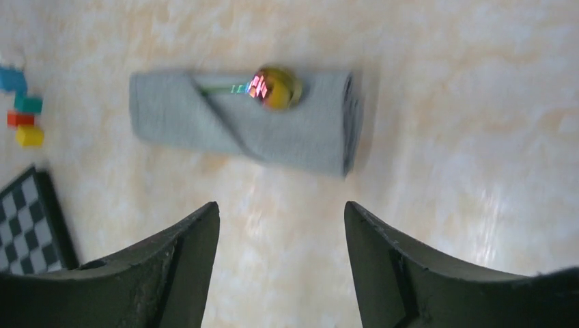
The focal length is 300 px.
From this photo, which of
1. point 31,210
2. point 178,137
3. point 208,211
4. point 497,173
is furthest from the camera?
point 31,210

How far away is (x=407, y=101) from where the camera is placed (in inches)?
10.04

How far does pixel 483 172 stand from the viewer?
0.771ft

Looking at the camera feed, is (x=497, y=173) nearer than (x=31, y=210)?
Yes

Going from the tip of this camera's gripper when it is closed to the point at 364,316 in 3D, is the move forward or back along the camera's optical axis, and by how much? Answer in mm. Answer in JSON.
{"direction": "back", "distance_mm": 39}

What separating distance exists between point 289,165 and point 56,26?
444mm

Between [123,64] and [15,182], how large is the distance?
299 mm

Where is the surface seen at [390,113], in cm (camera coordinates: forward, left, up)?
(26.1, -8.9, 4.6)

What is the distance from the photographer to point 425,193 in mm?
254

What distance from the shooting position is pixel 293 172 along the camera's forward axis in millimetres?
303

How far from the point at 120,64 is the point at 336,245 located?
0.365 m

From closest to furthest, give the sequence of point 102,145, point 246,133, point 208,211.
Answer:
point 208,211, point 246,133, point 102,145

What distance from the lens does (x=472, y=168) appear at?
0.781 feet

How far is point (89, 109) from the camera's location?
0.428 meters

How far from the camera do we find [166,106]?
1.089ft

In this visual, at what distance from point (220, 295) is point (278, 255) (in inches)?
3.90

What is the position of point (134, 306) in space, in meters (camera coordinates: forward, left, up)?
(0.064, 0.034, -0.031)

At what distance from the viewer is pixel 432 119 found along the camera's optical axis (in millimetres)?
248

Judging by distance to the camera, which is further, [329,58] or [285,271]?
[285,271]

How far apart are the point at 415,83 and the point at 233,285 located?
0.940 feet

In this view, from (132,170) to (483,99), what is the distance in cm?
40.8

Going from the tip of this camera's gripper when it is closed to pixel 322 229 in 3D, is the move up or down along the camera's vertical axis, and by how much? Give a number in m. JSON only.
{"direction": "down", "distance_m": 0.043}

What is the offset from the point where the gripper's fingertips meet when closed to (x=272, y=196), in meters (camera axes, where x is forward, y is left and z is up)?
(0.166, 0.014, -0.012)

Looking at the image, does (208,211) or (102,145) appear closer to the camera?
(208,211)

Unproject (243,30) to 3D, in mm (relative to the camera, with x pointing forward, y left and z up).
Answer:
(316, 50, 145)

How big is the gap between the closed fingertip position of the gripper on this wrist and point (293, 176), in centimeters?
15.4

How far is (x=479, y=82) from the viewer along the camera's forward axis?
232 mm
